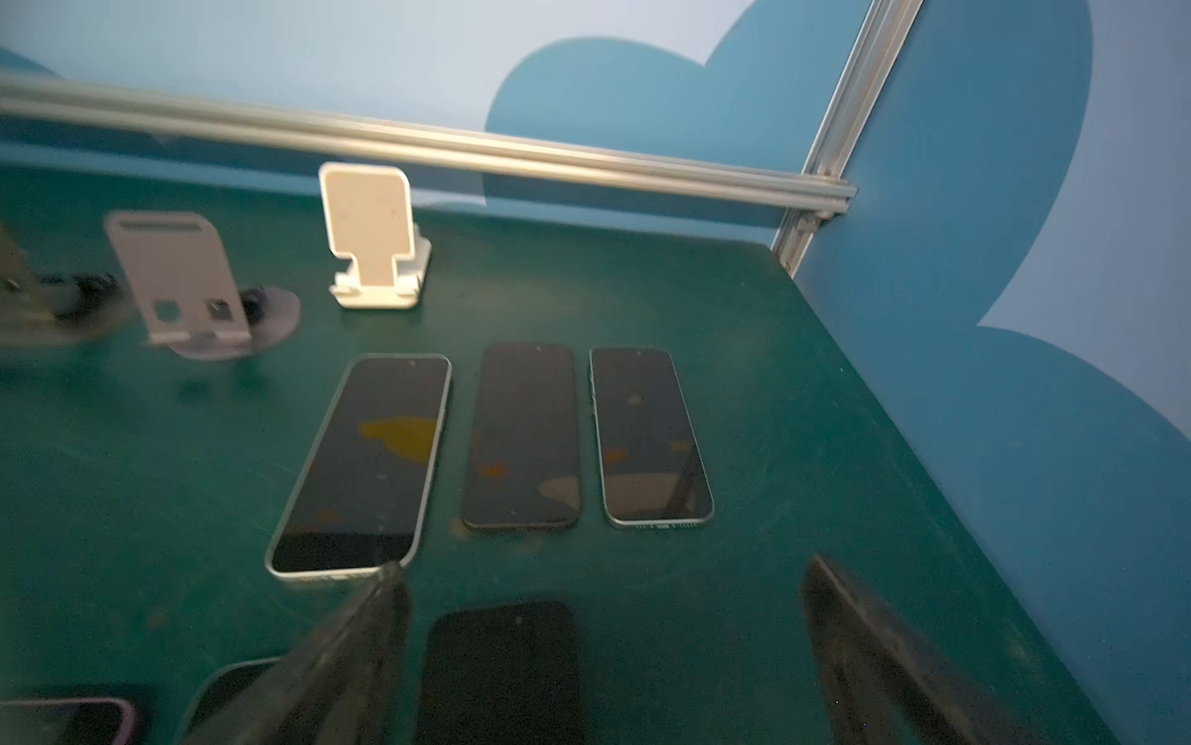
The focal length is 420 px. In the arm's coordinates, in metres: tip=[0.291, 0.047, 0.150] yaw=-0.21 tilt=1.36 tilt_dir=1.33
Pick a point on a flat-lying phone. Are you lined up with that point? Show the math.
Flat-lying phone: pixel (523, 464)
Where the gripper would land if it went straight down: (552, 731)
Offset right in the picture ≈ -0.028 m
Offset up in the picture ≈ 0.123 m
Picture right, in the arm's axes = (cos(yaw), sin(yaw)) = (cos(-0.21), sin(-0.21)) = (0.978, -0.208)
Picture up, in the arm's axes = (-sin(yaw), cos(yaw)) = (0.208, 0.978)
Move = offset right · picture right + offset up · picture up = -0.028 · (0.978, -0.208) + 0.123 · (0.208, 0.978) = (-0.002, 0.126) m
Goal = tip + move = (0.291, 0.047) + (-0.002, 0.126) = (0.289, 0.173) m
Length of the move = √((-0.002)² + 0.126²) = 0.126 m
Lined up (within 0.02 m)? 0.126 ≥ 0.02, so no
